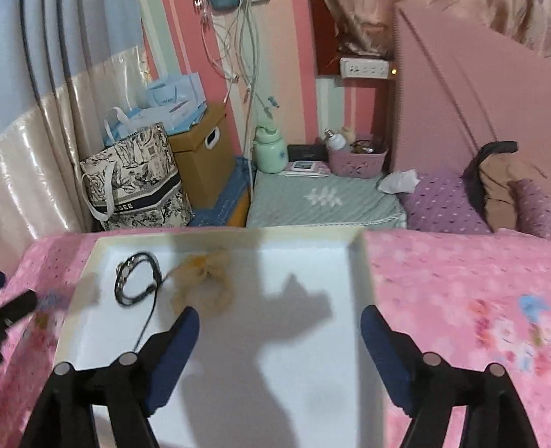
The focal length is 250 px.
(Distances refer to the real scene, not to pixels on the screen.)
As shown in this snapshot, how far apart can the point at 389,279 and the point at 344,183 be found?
1.937 ft

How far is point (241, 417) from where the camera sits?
0.159 metres

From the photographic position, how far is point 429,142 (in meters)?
0.620

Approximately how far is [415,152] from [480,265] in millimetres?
543

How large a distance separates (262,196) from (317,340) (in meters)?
0.615

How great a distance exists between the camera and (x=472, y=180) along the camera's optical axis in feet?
2.023

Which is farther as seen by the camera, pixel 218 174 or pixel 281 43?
pixel 218 174

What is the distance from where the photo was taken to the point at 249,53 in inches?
25.32

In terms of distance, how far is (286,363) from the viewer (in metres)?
0.187

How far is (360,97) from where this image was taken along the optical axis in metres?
0.709

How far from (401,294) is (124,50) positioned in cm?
98.4

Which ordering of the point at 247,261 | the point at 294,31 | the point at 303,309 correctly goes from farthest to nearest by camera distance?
the point at 294,31 > the point at 247,261 > the point at 303,309

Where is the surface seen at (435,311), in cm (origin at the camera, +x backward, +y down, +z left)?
(-18.9, 7.8, -14.8)

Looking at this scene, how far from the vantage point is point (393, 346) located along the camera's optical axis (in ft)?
0.247

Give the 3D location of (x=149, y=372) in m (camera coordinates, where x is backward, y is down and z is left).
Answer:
(-0.064, 0.047, 0.041)

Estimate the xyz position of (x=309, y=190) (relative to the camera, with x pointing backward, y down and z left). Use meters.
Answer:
(-0.771, -0.104, -0.104)

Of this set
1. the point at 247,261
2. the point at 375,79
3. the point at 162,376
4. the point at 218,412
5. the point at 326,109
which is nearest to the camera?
the point at 162,376

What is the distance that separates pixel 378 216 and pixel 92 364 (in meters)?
0.701

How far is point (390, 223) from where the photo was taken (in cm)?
63.7

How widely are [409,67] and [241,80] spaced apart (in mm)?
505

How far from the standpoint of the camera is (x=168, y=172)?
1.888 ft

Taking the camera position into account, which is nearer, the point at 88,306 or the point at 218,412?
the point at 218,412

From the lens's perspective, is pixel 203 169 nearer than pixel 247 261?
No
